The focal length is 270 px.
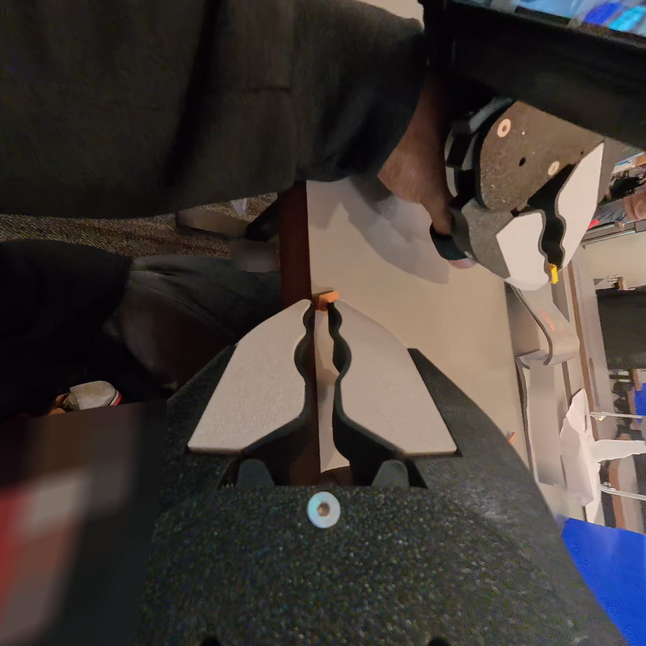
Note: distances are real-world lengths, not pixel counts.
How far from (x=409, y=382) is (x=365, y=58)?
0.424 ft

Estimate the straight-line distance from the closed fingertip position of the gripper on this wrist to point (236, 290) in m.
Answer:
0.193

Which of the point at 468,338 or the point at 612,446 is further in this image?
the point at 612,446

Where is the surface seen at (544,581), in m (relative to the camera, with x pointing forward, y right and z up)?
(0.042, 0.034, -0.040)

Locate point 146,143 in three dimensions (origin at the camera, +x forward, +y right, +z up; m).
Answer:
(0.103, -0.067, 0.068)

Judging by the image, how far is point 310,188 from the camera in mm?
154

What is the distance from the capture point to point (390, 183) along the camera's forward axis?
0.153m

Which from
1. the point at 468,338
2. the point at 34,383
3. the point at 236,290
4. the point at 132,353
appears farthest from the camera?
the point at 236,290

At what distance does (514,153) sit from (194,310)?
0.891ft

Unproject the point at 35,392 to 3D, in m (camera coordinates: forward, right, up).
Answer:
(0.177, -0.187, -0.046)

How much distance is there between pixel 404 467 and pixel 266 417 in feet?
0.117

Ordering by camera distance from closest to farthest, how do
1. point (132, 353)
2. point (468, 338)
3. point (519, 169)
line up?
point (519, 169) → point (132, 353) → point (468, 338)

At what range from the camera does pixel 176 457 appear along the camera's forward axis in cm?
6.1

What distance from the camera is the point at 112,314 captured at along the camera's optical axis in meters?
0.244

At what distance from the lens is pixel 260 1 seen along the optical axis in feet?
0.293

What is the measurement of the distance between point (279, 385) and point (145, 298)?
240 millimetres

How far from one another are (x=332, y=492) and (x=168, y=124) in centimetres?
13.4

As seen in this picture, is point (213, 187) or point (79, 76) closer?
point (79, 76)

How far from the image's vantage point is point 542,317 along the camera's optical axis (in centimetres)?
33.5

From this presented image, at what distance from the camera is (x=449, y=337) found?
24.2 cm

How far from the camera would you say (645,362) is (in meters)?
1.973

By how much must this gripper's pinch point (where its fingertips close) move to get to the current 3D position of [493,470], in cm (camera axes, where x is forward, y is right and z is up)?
(-8.4, 3.8, -4.2)

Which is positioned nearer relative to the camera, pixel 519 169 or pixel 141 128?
pixel 141 128

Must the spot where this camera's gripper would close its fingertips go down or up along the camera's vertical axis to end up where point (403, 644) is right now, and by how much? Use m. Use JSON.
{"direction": "down", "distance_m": 0.053}

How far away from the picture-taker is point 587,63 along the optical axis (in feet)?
0.228

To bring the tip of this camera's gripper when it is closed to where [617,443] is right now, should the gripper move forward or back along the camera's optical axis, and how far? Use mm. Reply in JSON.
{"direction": "forward", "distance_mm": 317}

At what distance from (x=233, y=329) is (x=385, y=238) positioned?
0.582 feet
